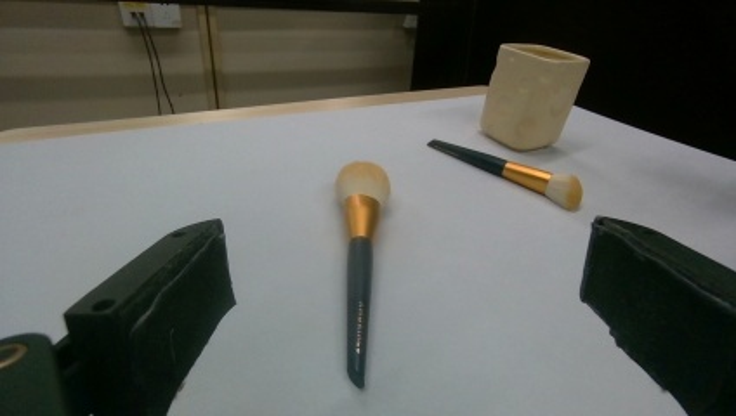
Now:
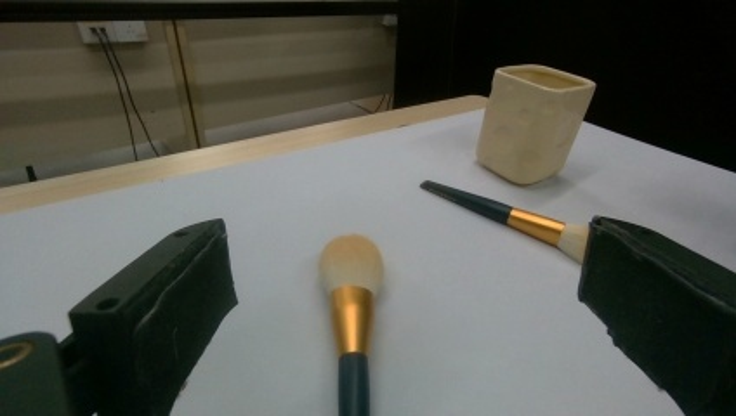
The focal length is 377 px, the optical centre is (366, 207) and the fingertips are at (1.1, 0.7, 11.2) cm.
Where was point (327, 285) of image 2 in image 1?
[341, 197]
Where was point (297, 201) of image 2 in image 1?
[315, 147]
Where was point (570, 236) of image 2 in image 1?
[556, 183]
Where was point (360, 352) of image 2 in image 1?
[366, 237]
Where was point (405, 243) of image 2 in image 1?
[410, 182]
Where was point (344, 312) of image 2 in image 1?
[355, 211]
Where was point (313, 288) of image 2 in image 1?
[328, 204]
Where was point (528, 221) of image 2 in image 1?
[520, 171]
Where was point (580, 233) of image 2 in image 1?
[565, 180]
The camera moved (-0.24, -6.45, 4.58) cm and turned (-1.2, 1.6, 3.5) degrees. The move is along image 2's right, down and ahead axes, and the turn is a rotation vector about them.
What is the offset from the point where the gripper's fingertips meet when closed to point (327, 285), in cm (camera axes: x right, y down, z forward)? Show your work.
Same point in image 1: (341, 197)
Lens distortion: small
With the camera's turn undone = (341, 197) rotated by (1.2, -1.6, -3.5) degrees = (330, 191)
Disparity in y = 191 - 285 = -94 px
Pixels from centre = 191 - 207 = -16 px
Depth = (focal length × move down - pixels from centre × move ahead) / disparity = (377 × (-6.45) - (-16) × 4.58) / (-94) = (-2431.65 - (-73.28)) / (-94) = -2358.37 / (-94) = 25.1 cm
Right of the camera = (x - centre x) × depth / focal length = (327 - 366) × 25.1 / 377 = -2.6 cm
Down from the camera = (y - centre y) × depth / focal length = (285 - 207) × 25.1 / 377 = 5.2 cm
From the fingertips = (right, down, depth) - fingertips = (-2.6, 5.2, 25.1) - (1.1, 0.7, 11.2) = (-3.7, 4.5, 13.9) cm
Between the fingers? no
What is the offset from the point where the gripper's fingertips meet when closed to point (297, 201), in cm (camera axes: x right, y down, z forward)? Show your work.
Same point in image 1: (315, 147)
Lens distortion: small
With the camera's turn undone = (315, 147) rotated by (1.2, -1.6, -3.5) degrees = (300, 142)
Disparity in y = 142 - 201 = -59 px
Pixels from centre = 142 - 207 = -65 px
Depth = (focal length × move down - pixels from centre × move ahead) / disparity = (377 × (-6.45) - (-65) × 4.58) / (-59) = (-2431.65 - (-297.7)) / (-59) = -2133.95 / (-59) = 36.2 cm
Right of the camera = (x - centre x) × depth / focal length = (297 - 366) × 36.2 / 377 = -6.6 cm
Down from the camera = (y - centre y) × depth / focal length = (201 - 207) × 36.2 / 377 = -0.6 cm
From the fingertips = (right, down, depth) - fingertips = (-6.6, -0.6, 36.2) - (1.1, 0.7, 11.2) = (-7.7, -1.3, 25.0) cm
Between the fingers? no
